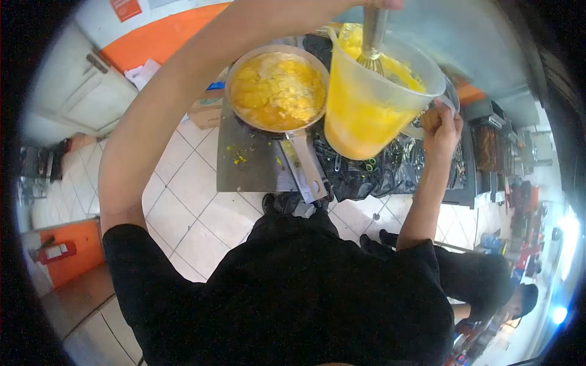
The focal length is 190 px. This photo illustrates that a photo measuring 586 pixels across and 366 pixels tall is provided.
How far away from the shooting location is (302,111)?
1.626ft

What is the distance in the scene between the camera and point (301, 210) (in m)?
1.21

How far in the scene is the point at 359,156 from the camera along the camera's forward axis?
0.43m

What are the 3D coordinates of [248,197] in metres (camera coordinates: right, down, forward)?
(-0.421, 0.054, 1.426)

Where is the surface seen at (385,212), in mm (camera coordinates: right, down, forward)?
(770, 210, 1624)

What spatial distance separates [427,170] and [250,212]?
130.4 cm

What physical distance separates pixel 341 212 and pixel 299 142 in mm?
1233

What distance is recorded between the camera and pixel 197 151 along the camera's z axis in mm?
1318

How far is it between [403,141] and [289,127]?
599 millimetres

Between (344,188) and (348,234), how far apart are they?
1.00 meters

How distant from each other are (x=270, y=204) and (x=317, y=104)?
38.45 inches

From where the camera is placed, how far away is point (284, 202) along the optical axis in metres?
1.28

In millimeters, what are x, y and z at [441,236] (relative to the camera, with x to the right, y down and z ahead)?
(1613, 536, 1694)

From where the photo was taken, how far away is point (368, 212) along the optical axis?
1635 millimetres

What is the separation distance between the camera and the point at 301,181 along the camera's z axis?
63.8cm

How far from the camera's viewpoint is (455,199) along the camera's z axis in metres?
1.00

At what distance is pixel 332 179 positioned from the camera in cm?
70.3

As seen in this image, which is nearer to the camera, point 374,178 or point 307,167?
point 307,167

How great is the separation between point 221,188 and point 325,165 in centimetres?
39.6
